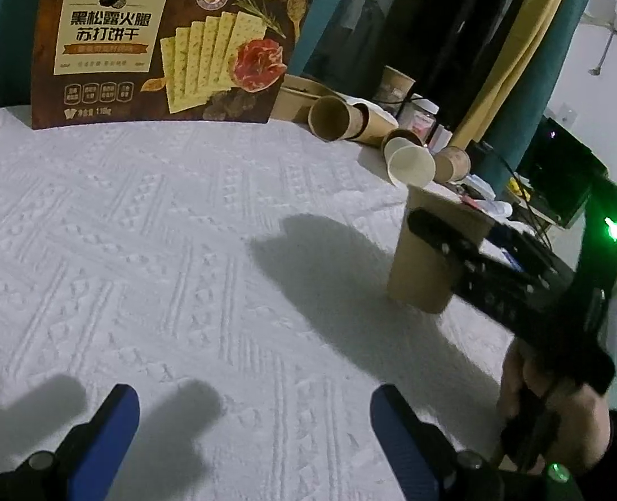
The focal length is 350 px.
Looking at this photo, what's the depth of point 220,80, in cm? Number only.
40.0
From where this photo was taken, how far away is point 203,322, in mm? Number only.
196
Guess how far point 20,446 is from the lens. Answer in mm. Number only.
94
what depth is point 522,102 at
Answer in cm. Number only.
97.0
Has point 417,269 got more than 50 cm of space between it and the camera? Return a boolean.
False
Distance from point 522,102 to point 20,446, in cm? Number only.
139.4
